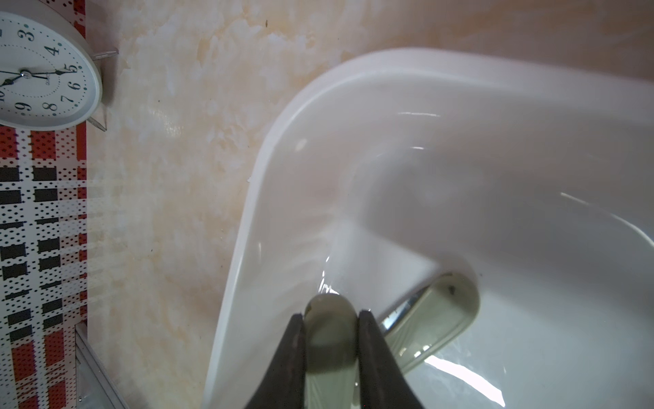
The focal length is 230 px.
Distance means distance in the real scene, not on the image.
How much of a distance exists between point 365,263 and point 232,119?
0.145 metres

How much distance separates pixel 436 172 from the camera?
0.372ft

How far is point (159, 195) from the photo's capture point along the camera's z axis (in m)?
0.246

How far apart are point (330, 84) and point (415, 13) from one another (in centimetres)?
8.4

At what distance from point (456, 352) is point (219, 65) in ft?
0.792

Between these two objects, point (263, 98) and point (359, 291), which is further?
point (263, 98)

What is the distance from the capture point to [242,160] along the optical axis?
181mm

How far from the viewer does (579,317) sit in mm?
93

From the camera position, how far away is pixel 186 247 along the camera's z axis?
0.230 m

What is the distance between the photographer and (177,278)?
0.797 feet

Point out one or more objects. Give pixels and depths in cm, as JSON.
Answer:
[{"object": "green fruit knife", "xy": [329, 354], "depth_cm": 8.0}]

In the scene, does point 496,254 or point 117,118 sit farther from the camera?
point 117,118

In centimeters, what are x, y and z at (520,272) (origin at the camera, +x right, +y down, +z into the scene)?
(8.6, 2.9, 10.2)

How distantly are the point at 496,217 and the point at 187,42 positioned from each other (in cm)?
26.1

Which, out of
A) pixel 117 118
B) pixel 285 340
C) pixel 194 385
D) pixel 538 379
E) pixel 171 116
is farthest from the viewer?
pixel 117 118

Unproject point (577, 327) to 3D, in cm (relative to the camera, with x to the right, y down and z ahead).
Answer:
(10.3, 4.8, 9.4)

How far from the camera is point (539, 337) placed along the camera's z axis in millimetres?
100

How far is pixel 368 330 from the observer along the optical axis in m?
0.082
